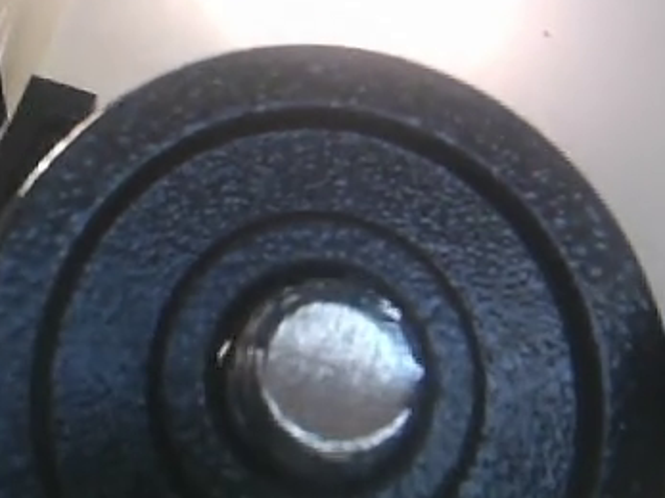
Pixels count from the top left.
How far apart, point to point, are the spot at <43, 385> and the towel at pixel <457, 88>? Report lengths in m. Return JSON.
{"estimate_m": null}
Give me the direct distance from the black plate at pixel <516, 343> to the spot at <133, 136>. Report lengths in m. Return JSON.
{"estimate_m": 0.046}
